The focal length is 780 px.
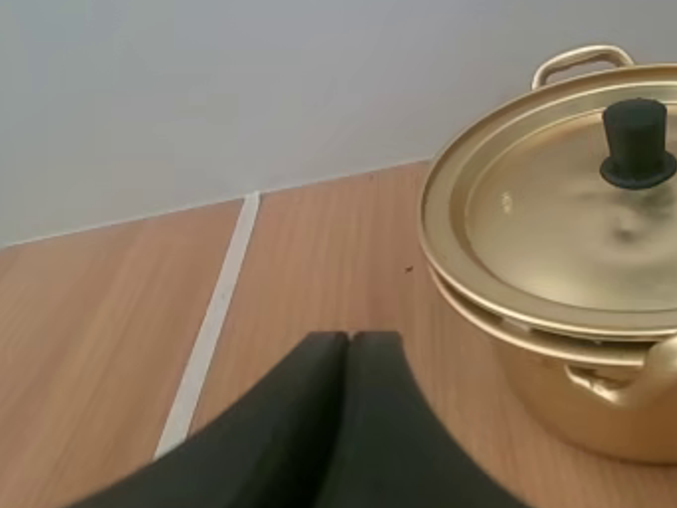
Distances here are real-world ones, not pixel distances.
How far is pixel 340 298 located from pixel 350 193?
110mm

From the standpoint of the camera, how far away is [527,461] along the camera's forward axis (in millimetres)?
282

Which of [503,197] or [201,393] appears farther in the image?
[201,393]

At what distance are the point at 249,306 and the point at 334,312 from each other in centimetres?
5.1

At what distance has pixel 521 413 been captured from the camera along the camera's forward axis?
0.987ft

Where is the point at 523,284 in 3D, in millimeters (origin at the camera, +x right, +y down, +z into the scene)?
(60, 10, 249)

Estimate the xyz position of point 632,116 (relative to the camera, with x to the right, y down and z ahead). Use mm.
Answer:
(103, -48, 257)

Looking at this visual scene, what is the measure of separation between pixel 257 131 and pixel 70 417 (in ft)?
0.668

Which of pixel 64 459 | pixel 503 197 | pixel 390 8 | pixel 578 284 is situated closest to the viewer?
pixel 578 284

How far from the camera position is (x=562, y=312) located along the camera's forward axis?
0.230 metres

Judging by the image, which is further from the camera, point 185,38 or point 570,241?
point 185,38

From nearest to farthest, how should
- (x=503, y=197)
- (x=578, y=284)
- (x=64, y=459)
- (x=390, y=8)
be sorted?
(x=578, y=284) < (x=503, y=197) < (x=64, y=459) < (x=390, y=8)

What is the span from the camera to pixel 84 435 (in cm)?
37.2

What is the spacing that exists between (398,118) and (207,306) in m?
0.165

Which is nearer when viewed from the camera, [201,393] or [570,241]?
[570,241]

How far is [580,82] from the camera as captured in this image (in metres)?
0.335

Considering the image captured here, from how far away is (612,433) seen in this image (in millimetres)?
250

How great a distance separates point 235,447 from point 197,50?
0.415m

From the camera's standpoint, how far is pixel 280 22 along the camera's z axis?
0.454 m

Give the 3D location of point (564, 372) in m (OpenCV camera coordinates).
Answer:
(0.070, 0.036, 0.235)

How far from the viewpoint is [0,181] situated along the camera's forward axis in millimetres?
535

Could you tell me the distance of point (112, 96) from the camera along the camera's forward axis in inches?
19.38

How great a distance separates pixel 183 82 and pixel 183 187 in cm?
7.7
